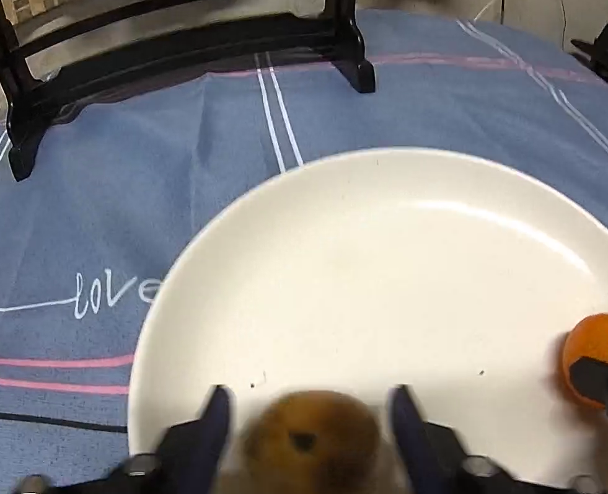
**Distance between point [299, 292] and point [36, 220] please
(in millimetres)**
211 millimetres

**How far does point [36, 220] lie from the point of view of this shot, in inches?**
9.2 inches

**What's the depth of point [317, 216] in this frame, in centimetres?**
19.1 centimetres

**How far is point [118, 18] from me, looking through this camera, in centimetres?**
28.2 centimetres

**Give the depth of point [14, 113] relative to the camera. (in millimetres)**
272 millimetres

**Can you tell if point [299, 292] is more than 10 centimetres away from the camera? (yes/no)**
yes

